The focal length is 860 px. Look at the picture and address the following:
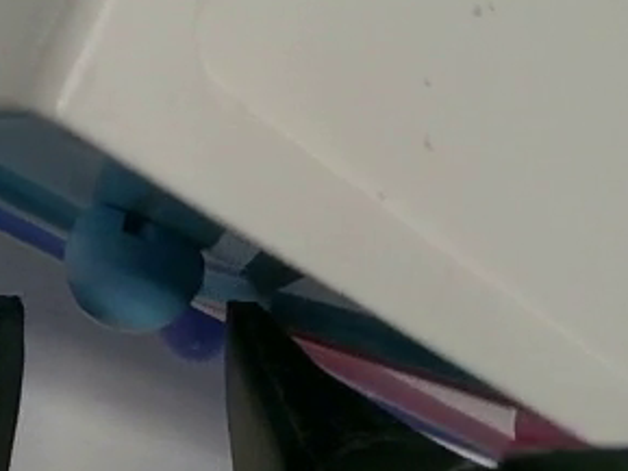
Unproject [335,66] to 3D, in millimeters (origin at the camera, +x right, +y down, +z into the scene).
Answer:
(2, -16, 83)

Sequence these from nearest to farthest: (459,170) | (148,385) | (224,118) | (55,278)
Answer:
(224,118)
(459,170)
(55,278)
(148,385)

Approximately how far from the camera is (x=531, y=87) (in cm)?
10.5

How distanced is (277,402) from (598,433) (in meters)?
0.05

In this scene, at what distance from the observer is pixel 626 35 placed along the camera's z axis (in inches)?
4.60

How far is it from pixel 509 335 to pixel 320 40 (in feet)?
0.14

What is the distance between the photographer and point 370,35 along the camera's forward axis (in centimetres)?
8.6

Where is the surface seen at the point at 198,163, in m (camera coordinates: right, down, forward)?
(-0.010, -0.006, 0.073)

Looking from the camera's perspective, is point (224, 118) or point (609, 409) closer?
point (224, 118)

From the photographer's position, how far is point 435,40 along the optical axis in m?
0.09

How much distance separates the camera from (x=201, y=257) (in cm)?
11.9

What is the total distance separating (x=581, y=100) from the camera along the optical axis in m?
0.11

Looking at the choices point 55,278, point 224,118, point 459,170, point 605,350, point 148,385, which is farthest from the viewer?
point 148,385

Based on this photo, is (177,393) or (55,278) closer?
(55,278)

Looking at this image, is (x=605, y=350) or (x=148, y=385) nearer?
(x=605, y=350)

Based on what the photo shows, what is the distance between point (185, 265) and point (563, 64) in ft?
0.17

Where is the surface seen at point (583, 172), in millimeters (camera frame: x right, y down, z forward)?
(33, -8, 114)

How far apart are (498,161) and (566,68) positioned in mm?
17

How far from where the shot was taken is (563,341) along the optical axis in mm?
113

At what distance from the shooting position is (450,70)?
95 millimetres

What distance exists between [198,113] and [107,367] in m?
0.19

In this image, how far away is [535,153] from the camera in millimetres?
106
